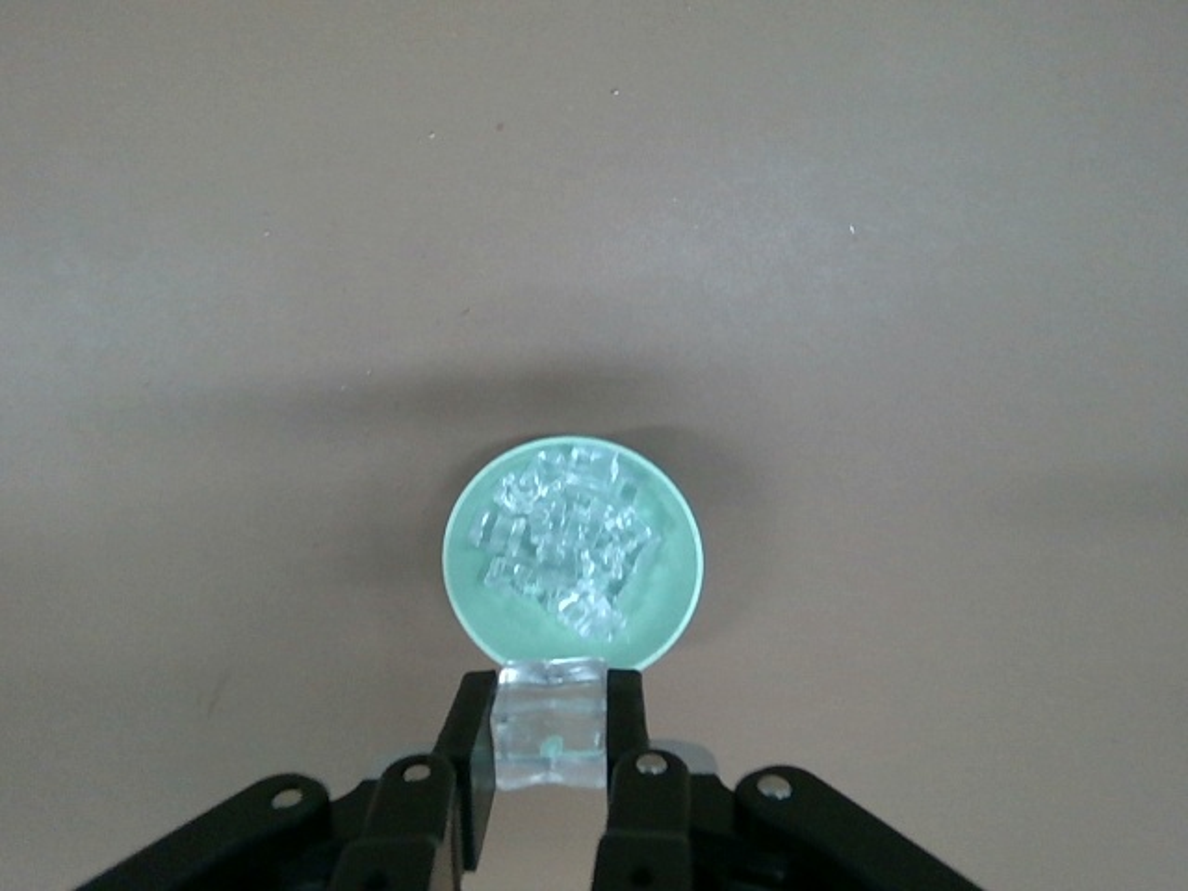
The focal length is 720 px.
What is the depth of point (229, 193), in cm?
39.9
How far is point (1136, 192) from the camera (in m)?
0.373
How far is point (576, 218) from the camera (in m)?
0.391
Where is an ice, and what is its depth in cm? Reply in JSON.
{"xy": [550, 704], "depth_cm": 14.2}
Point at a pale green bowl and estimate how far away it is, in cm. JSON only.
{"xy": [509, 630], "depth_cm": 39.8}
